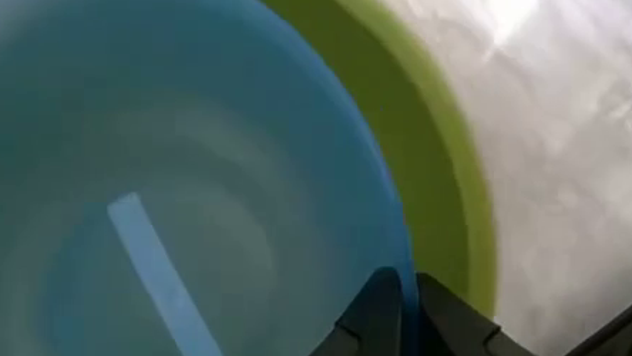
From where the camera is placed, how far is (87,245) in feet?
0.499

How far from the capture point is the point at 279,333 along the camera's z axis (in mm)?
138

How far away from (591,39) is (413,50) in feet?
0.222

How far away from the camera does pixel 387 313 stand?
7.7cm

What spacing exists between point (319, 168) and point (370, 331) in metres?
0.062

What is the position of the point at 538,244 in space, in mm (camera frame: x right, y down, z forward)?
(91, 27, 179)

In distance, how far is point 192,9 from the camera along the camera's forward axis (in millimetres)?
124

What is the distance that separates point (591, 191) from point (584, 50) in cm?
5.4

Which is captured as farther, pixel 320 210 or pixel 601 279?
pixel 601 279

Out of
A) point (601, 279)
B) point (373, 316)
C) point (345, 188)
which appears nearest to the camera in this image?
point (373, 316)

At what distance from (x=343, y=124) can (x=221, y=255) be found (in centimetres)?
5.8

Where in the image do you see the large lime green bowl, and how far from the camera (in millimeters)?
(461, 222), 183 millimeters

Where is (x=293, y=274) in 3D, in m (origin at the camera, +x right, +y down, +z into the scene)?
(-0.006, 0.029, 0.137)

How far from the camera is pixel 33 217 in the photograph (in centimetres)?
15.0

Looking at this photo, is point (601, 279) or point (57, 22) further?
point (601, 279)

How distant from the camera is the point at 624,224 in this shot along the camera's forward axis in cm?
16.9

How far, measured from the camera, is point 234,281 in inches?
5.66

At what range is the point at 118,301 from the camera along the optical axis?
14.9 centimetres
